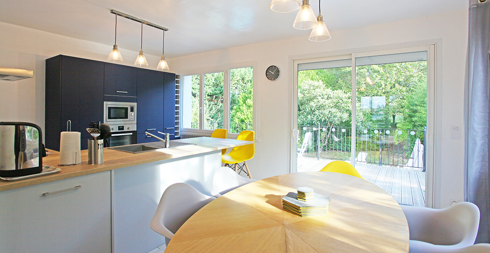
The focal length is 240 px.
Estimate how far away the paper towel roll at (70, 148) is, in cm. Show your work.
Edges: (69, 131), (69, 165)
True size ≈ 23.9 cm
Size in pixels = 165 − 131 = 34 px
Depth = focal length × true size ÷ size in pixels = 240 × 23.9 ÷ 34 = 168.7 cm
